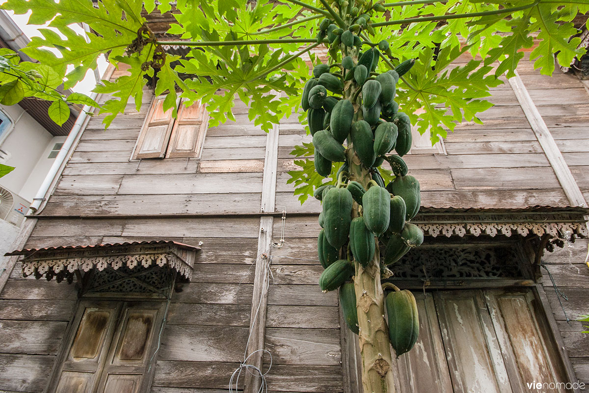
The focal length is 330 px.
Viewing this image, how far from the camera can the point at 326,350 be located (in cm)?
320

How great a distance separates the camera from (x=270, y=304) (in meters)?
3.49

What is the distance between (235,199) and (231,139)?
1.06m

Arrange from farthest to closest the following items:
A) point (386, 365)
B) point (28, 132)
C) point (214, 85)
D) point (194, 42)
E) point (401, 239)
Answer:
point (28, 132) > point (214, 85) > point (194, 42) > point (401, 239) > point (386, 365)

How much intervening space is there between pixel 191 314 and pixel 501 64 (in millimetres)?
3437

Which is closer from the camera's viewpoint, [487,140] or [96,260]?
[96,260]

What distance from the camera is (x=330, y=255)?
1.29 meters

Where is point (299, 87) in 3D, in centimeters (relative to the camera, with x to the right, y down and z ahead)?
(4, -78, 239)

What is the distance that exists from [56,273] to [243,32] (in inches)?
118

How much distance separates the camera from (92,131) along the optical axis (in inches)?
200

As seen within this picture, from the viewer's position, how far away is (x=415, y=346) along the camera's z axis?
3.14 m

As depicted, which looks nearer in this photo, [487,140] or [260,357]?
[260,357]

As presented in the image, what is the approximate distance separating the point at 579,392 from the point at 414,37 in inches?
131

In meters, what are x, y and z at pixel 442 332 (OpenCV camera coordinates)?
(1.42, 1.30, 3.17)

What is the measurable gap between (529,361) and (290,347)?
2189 millimetres

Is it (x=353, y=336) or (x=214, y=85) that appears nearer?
(x=214, y=85)

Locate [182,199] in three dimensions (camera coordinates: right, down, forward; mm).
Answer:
(-1446, 41, 4289)

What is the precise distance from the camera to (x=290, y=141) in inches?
183

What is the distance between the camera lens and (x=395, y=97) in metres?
2.06

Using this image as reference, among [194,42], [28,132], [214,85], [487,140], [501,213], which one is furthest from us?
[28,132]

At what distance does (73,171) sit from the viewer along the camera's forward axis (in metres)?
4.70

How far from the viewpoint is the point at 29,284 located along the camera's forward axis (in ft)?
12.7

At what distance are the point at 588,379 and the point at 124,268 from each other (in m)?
4.64
